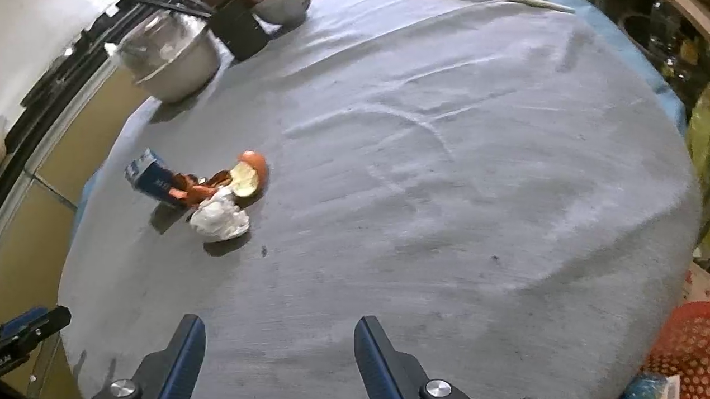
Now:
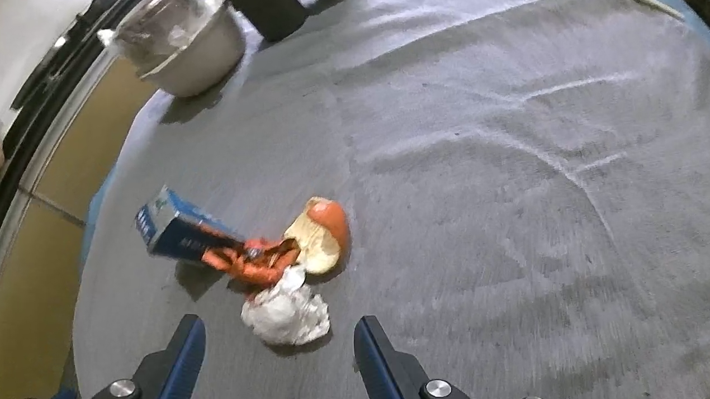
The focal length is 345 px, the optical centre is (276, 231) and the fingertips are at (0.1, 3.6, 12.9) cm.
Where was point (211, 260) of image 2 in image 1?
[174, 193]
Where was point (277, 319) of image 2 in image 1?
[211, 216]
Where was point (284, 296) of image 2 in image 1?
[217, 202]
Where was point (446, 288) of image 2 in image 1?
[325, 198]
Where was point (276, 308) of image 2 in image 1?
[211, 209]
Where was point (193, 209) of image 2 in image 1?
[166, 163]
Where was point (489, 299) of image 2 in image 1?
[354, 201]
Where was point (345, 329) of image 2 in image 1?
[259, 233]
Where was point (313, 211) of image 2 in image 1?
[242, 156]
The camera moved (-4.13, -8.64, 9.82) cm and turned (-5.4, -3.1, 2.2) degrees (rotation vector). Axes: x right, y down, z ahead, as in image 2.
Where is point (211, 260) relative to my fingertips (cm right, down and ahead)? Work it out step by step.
In image 1: (174, 193)
Lens distortion: small
Corrected for the turn = (174, 193) rotated by (5.4, 3.1, -2.2) degrees = (191, 164)
Shift in y = 164 - 260 = -96 px
Pixels from centre = 164 - 231 = -67 px
Depth = (focal length * move down - pixels from centre * move ahead) / shift = (345 * (-8.64) - (-67) * 9.82) / (-96) = (-2980.8 - (-657.94)) / (-96) = -2322.86 / (-96) = 24.2 cm
Right of the camera: about -4.7 cm
Down from the camera: about 2.1 cm
From the fingertips = (right, down, depth) - fingertips = (-4.7, 2.1, 24.2) - (0.1, 3.6, 12.9) = (-4.8, -1.5, 11.3) cm
Would closing now pinch that exact spot? no
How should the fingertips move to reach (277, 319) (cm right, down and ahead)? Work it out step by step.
In image 1: (211, 216)
Lens distortion: small
Corrected for the turn = (211, 216) rotated by (5.4, 3.1, -2.2) degrees = (229, 186)
Shift in y = 186 - 319 = -133 px
Pixels from centre = 186 - 231 = -45 px
Depth = (focal length * move down - pixels from centre * move ahead) / shift = (345 * (-8.64) - (-45) * 9.82) / (-133) = (-2980.8 - (-441.9)) / (-133) = -2538.9 / (-133) = 19.1 cm
Right of the camera = (x - centre x) * depth / focal length = (277 - 276) * 19.1 / 345 = 0.1 cm
Down from the camera = (y - centre y) * depth / focal length = (319 - 231) * 19.1 / 345 = 4.9 cm
From the fingertips = (right, down, depth) - fingertips = (0.1, 4.9, 19.1) - (0.1, 3.6, 12.9) = (0.0, 1.3, 6.2) cm
Would closing now pinch that exact spot? no
